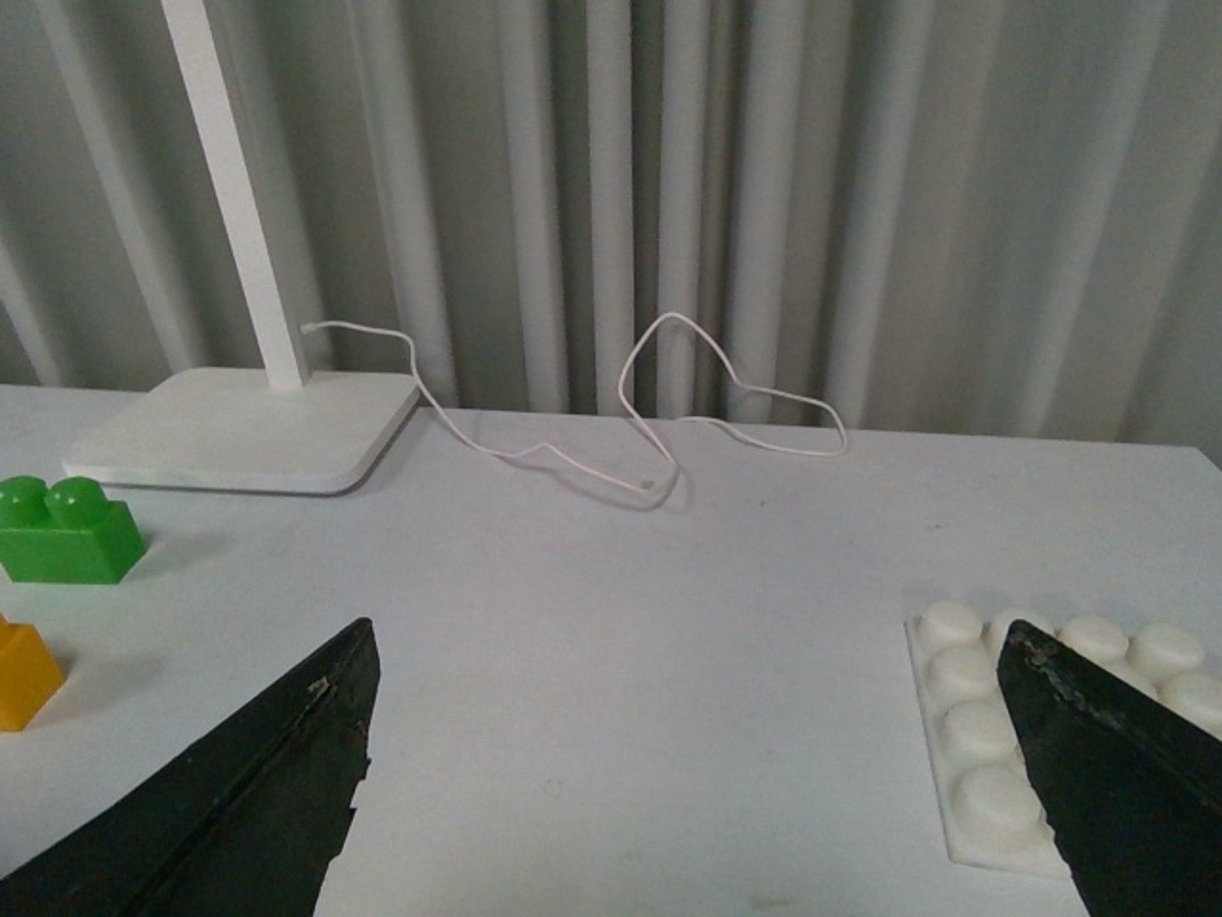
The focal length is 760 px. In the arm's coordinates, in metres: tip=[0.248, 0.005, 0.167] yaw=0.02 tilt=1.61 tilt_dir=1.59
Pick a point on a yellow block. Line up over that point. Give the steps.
Yellow block: at (31, 677)
Spot straight below the gripper: below the picture
Error right in the picture ≈ -0.280 m
Error up in the picture ≈ 0.182 m
Picture right, in the arm's axes = (cos(yaw), sin(yaw)) = (cos(0.02), sin(0.02)) = (1.000, 0.020)
Picture up, in the arm's axes = (-sin(yaw), cos(yaw)) = (-0.020, 1.000)
Move = error right * picture right + error up * picture up = -0.280 * (1.000, 0.020) + 0.182 * (-0.020, 1.000) = (-0.284, 0.176) m
New position = tip + move = (0.248, 0.005) + (-0.284, 0.176) = (-0.036, 0.181) m
Distance to move = sqrt((-0.284)^2 + 0.176^2) = 0.334 m
Lined up before the move (within 0.02 m)? 0.334 >= 0.02, so no
